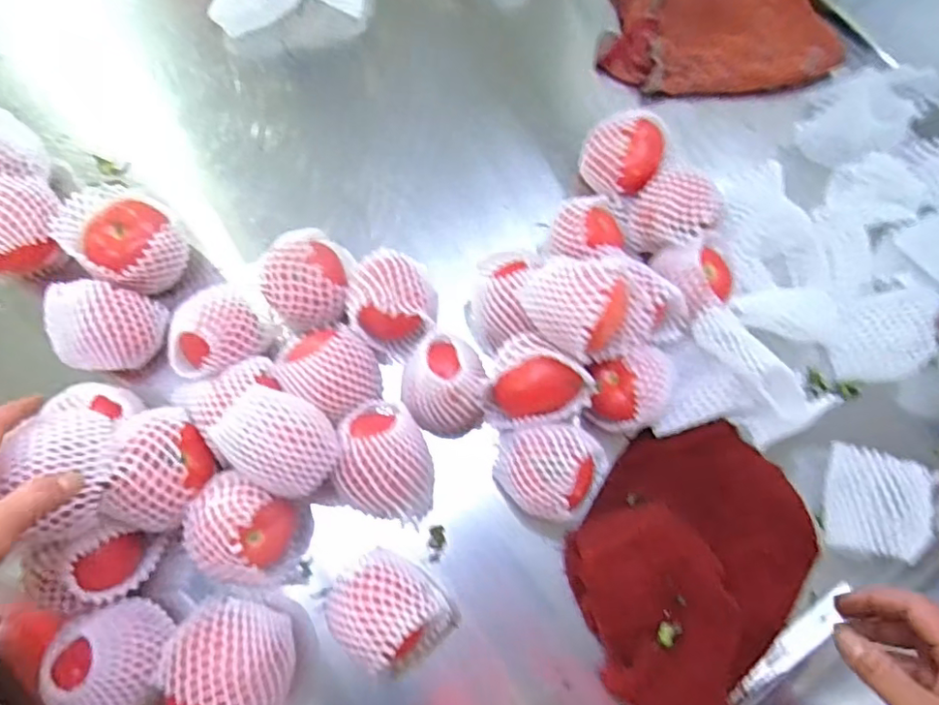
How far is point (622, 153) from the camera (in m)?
0.515
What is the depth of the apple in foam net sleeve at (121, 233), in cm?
51.9
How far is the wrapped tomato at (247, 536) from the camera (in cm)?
44.8
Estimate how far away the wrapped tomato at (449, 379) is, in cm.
47.9
